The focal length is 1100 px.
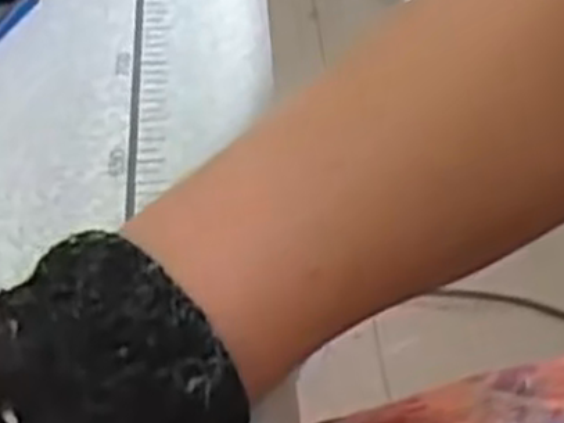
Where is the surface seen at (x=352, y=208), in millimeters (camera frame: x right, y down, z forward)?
(20, -1, 308)

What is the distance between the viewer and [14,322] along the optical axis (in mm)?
267

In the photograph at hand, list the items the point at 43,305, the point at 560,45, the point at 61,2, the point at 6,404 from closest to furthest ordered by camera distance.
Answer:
the point at 6,404 → the point at 43,305 → the point at 560,45 → the point at 61,2

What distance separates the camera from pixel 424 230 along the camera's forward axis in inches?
12.95

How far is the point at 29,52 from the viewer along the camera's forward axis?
406 millimetres

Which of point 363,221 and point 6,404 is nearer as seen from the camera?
point 6,404

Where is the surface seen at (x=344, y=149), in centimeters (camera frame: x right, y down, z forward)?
(1.7, -1.7, 30.6)

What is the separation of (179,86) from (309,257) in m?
0.12

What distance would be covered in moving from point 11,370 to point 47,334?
1.4 cm

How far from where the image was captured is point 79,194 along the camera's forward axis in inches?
14.31

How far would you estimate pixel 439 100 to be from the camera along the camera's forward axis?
32.4 centimetres

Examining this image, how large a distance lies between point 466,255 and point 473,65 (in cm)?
5.9

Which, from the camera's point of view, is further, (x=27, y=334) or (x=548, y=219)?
(x=548, y=219)

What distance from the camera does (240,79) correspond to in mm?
408

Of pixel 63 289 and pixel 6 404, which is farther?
pixel 63 289

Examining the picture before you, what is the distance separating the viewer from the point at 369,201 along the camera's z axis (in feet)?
1.03

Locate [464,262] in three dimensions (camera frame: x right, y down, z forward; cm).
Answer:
(5.7, 1.6, 34.6)

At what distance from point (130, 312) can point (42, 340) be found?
2.2 cm

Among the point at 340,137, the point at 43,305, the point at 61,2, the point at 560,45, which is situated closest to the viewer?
the point at 43,305

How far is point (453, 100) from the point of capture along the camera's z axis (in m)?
0.33

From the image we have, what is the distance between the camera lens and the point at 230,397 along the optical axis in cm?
27.1

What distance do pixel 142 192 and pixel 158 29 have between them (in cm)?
8.1

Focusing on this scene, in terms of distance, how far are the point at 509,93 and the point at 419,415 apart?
203 mm
